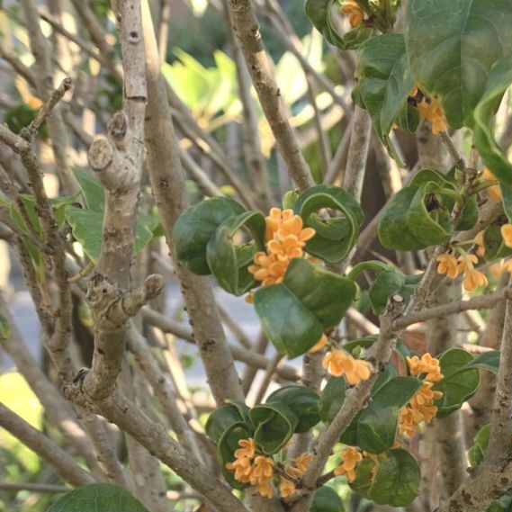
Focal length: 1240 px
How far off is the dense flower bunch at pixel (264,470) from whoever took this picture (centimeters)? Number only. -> 50.5
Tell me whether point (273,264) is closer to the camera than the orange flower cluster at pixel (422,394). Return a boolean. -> true
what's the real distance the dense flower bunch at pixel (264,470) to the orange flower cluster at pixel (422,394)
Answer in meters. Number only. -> 0.071
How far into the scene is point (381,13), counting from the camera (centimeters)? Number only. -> 47.8
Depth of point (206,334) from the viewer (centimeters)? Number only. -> 59.6
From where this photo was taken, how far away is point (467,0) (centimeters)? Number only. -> 39.8
